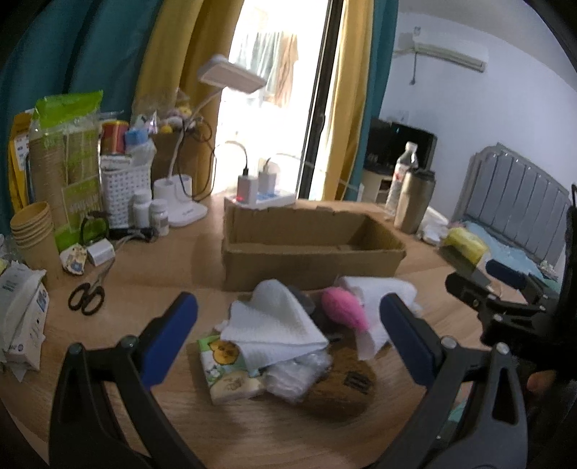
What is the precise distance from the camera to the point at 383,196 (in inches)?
56.67

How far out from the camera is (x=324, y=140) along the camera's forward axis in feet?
4.183

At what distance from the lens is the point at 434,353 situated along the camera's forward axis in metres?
0.061

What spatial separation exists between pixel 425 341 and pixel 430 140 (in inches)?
80.34

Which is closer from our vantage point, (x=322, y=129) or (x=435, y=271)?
(x=435, y=271)

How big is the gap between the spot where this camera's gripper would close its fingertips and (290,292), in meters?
0.117

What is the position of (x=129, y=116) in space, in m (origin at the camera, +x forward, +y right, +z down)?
(0.403, -0.405, -0.302)

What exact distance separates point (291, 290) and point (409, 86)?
2422 millimetres

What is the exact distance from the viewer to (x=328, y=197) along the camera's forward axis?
1.193 metres

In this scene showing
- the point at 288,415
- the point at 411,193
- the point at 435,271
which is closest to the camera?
the point at 288,415

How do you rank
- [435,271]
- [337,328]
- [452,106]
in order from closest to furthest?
[337,328] < [435,271] < [452,106]

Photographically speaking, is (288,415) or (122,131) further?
(122,131)

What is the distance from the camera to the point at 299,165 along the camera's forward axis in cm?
157.9

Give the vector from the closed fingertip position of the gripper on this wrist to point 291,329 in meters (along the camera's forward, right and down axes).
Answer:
(0.059, 0.004, 0.053)

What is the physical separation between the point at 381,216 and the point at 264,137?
4.661 ft

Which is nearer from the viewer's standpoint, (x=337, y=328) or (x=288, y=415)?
(x=288, y=415)

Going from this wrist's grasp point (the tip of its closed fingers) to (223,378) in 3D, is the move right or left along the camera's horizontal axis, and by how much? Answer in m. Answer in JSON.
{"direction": "left", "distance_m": 0.051}

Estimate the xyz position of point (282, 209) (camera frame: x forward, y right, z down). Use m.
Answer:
(0.357, -0.006, -0.039)

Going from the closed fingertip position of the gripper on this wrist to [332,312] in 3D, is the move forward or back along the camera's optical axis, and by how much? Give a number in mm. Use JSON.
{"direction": "forward", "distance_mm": 83}

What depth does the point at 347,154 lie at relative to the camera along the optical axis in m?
1.141

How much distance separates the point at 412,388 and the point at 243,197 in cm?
44.9

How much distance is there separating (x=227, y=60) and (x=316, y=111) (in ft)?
3.759

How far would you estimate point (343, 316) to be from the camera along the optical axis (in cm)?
20.7

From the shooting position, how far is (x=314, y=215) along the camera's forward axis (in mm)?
374

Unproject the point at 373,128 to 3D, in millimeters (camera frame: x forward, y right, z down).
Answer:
(1552, 702, -846)

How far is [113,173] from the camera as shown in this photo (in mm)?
281

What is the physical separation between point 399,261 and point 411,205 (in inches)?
9.93
